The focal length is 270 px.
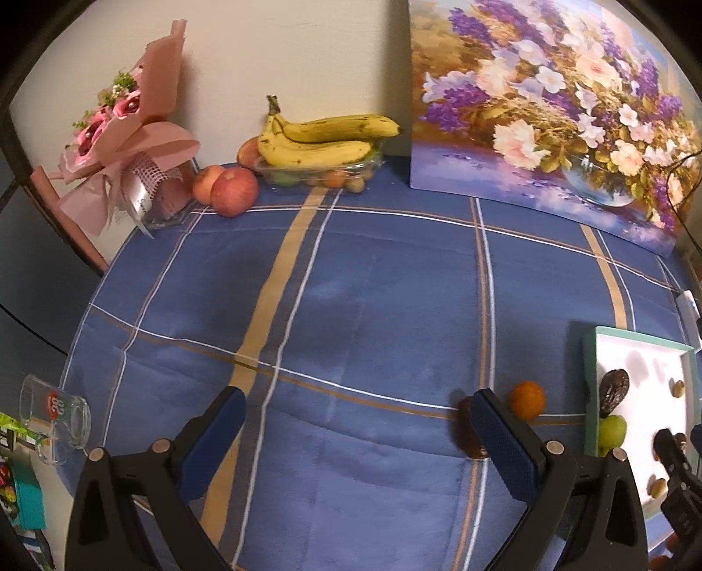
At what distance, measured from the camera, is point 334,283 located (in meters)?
0.28

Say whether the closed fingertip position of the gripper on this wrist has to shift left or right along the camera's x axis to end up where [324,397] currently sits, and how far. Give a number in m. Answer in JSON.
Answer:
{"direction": "left", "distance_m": 0.027}

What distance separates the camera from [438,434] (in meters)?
0.20

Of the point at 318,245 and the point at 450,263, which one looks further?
the point at 318,245

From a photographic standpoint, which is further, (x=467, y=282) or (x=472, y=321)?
(x=467, y=282)

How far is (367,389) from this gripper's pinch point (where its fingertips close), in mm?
105

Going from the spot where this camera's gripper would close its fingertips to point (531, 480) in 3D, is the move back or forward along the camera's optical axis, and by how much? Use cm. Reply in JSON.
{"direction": "back", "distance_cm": 7.6}

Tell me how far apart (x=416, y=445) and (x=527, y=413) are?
3.92 inches

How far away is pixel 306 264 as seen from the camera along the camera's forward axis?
0.988 feet

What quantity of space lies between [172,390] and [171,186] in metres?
0.32

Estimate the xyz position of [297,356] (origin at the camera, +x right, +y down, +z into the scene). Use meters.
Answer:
(-0.055, 0.045, 0.249)

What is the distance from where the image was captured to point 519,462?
2.46 inches

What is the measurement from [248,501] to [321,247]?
11.21 inches

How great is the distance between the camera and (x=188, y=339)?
0.27 m

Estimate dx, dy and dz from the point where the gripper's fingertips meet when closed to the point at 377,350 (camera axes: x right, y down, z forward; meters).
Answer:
(0.021, 0.004, 0.115)

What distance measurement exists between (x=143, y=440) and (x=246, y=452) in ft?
0.48

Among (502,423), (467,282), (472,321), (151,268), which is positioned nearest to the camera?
(502,423)

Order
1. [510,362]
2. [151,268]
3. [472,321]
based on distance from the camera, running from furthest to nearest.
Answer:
[151,268] > [472,321] > [510,362]

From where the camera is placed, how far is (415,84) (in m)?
0.24

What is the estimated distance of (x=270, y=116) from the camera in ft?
1.07

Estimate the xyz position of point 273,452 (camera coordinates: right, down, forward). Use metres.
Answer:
(-0.072, 0.126, 0.205)

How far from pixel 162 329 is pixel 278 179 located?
26.9 centimetres

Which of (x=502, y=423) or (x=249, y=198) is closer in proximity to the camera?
(x=502, y=423)

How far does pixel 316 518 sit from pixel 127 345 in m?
0.33

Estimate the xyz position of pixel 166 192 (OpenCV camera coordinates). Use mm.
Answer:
(-311, -192, 332)

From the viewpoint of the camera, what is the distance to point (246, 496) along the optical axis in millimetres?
185

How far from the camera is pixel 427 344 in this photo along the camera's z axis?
244mm
